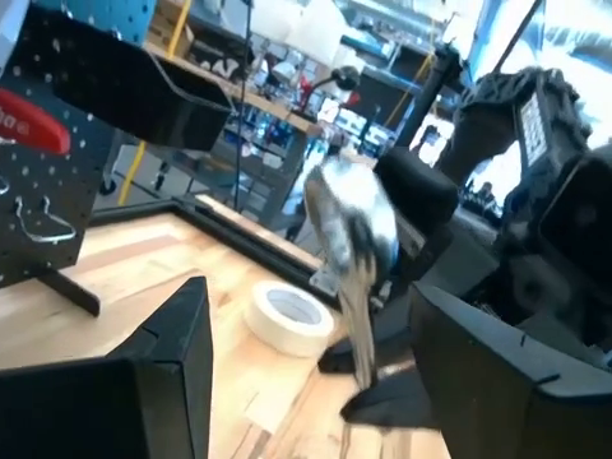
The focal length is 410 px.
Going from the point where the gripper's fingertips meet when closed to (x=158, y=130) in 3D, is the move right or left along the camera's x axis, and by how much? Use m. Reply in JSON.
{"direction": "left", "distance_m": 0.111}

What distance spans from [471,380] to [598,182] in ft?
0.374

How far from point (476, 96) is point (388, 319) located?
1.510 ft

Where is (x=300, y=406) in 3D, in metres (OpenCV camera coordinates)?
(-0.006, 0.185, 0.430)

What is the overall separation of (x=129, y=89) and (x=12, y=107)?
7.1cm

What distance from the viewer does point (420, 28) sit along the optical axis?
14.325 ft

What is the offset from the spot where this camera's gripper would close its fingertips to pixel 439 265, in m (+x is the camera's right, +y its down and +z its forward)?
(0.043, -0.006, 0.053)

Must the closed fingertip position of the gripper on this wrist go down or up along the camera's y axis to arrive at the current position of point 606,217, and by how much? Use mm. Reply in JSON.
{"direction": "up", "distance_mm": 25}

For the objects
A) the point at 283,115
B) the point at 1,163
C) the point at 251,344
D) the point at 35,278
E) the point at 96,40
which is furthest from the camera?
the point at 283,115

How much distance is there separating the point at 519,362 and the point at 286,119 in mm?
2162

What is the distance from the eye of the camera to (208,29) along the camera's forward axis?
227.5 centimetres

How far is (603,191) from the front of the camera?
147 mm

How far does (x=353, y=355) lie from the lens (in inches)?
4.87

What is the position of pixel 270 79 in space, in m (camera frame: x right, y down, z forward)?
(-0.189, -0.803, 2.218)

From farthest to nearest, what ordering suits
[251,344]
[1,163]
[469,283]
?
[251,344] > [1,163] > [469,283]

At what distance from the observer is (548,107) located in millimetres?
347

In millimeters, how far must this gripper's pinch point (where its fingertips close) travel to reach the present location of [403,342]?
41

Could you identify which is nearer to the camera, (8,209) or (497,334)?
(497,334)

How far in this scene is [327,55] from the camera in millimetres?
1952

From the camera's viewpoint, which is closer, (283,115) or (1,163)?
(1,163)

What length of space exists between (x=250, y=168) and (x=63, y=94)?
78.95 inches

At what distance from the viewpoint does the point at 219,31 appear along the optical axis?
7.403ft

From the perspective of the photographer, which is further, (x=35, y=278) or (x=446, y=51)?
(x=446, y=51)

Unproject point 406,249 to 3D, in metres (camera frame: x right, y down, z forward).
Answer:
(0.048, 0.010, 0.201)

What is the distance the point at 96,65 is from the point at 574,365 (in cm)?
31.3

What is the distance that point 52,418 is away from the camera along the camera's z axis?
3.5 centimetres

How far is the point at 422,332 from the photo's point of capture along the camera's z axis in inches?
3.62
